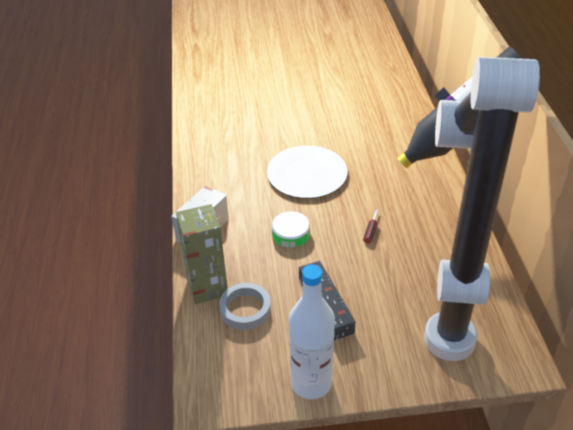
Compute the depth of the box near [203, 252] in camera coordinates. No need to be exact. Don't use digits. one hundred thirty-five centimetres
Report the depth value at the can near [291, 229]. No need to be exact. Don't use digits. one hundred fifty-four centimetres
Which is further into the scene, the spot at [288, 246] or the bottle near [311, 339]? the spot at [288, 246]
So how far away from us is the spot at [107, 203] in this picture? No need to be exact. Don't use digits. two hundred sixty-nine centimetres
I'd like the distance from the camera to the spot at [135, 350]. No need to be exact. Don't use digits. two hundred twenty centimetres
